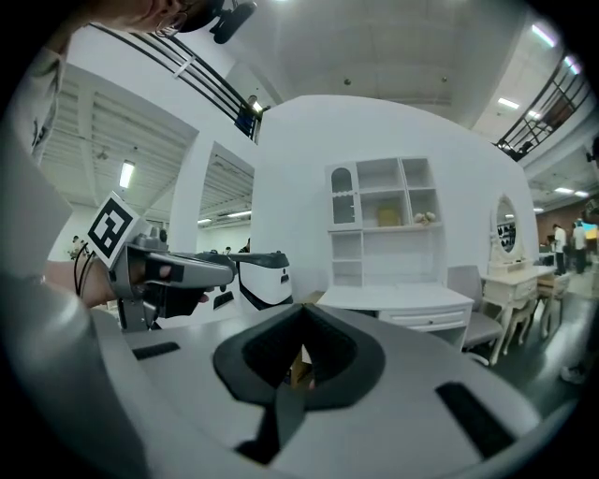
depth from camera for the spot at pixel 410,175 110.9 centimetres
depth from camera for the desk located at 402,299 74.6 centimetres
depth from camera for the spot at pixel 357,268 130.2 centimetres
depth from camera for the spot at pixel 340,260 115.3 centimetres
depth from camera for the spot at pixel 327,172 124.4 centimetres
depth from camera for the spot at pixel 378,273 122.2 centimetres
